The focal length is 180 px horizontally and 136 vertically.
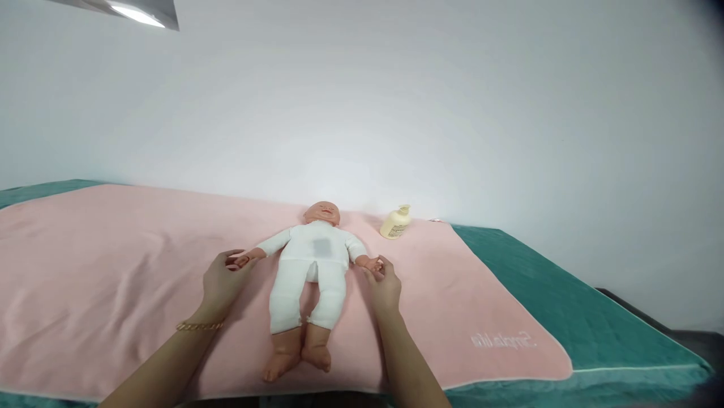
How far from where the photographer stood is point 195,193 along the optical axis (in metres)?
0.735

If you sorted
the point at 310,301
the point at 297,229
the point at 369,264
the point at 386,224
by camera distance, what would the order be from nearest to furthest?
1. the point at 310,301
2. the point at 369,264
3. the point at 297,229
4. the point at 386,224

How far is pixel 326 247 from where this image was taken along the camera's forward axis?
429 mm

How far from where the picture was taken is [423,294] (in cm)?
44.2

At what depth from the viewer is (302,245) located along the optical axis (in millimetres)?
421

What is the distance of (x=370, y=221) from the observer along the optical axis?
72.9 centimetres

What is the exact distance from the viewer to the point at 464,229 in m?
0.845

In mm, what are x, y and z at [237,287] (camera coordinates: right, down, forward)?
(-229, 203, 312)

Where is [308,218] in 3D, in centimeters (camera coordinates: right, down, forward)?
(-16.6, 6.0, 53.9)

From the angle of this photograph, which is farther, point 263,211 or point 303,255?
point 263,211

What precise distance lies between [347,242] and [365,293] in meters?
0.164

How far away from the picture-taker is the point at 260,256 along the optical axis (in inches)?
15.22

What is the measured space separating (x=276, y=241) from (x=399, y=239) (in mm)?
404

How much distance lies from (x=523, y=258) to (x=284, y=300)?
0.868m

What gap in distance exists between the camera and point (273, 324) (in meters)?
0.284

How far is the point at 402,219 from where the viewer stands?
573mm

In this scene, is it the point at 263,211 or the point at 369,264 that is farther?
the point at 263,211

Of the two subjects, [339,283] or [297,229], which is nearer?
[339,283]

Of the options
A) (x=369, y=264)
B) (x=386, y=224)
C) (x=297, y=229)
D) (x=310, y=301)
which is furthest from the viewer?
(x=386, y=224)

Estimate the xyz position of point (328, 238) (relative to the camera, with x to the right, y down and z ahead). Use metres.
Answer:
(-0.088, 0.119, 0.466)

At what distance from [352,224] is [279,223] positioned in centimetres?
24.9

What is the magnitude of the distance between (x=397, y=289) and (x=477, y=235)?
0.615 m

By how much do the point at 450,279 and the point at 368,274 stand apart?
254mm
